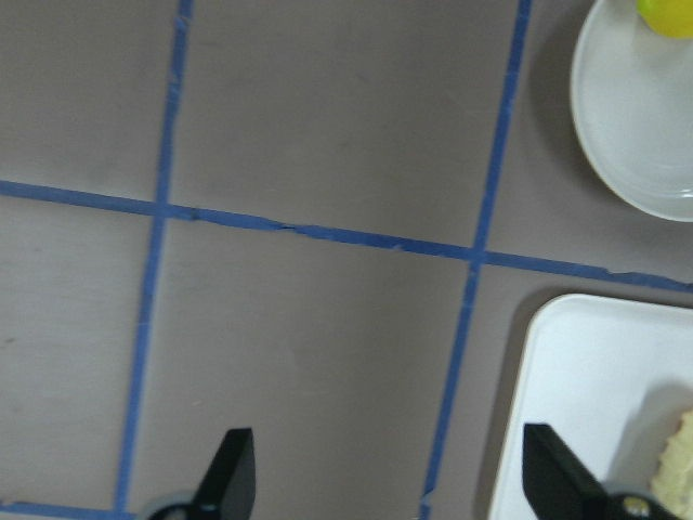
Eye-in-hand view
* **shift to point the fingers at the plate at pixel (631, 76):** right 20 cm, up 17 cm
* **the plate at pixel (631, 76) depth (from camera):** 37 cm
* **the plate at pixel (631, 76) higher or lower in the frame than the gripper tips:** higher
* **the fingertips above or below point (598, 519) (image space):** above
